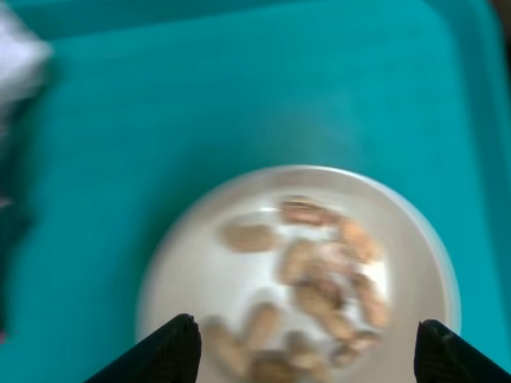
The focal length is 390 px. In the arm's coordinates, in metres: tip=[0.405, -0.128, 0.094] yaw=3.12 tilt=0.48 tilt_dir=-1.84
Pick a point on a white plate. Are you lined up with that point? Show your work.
White plate: at (206, 281)
Spot straight below the gripper: (282, 271)
Gap right in the image ≈ -0.036 m
Gap up in the image ≈ -0.006 m
Image right, in the arm's axes = (cos(yaw), sin(yaw)) = (cos(3.12), sin(3.12)) = (-1.000, 0.022)
Image up, in the arm's axes = (-sin(yaw), cos(yaw)) = (-0.022, -1.000)
Move = gap right * image right + gap up * image up = -0.036 * (-1.000, 0.022) + (-0.006) * (-0.022, -1.000) = (0.036, 0.005) m
Goal = tip + move = (0.405, -0.128) + (0.036, 0.005) = (0.441, -0.123) m
Distance to move = sqrt(0.036^2 + 0.005^2) = 0.036 m
Lined up (within 0.02 m)? 0.036 >= 0.02, so no
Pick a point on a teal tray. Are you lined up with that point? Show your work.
Teal tray: at (221, 79)
Spot straight below the gripper: (282, 271)
Gap right in the image ≈ -0.031 m
Gap up in the image ≈ 0.093 m
Image right, in the arm's axes = (cos(yaw), sin(yaw)) = (cos(3.12), sin(3.12)) = (-1.000, 0.022)
Image up, in the arm's axes = (-sin(yaw), cos(yaw)) = (-0.022, -1.000)
Move = gap right * image right + gap up * image up = -0.031 * (-1.000, 0.022) + 0.093 * (-0.022, -1.000) = (0.029, -0.094) m
Goal = tip + move = (0.405, -0.128) + (0.029, -0.094) = (0.434, -0.222) m
Distance to move = sqrt(0.029^2 + (-0.094)^2) = 0.098 m
Lined up (within 0.02 m)? 0.098 >= 0.02, so no
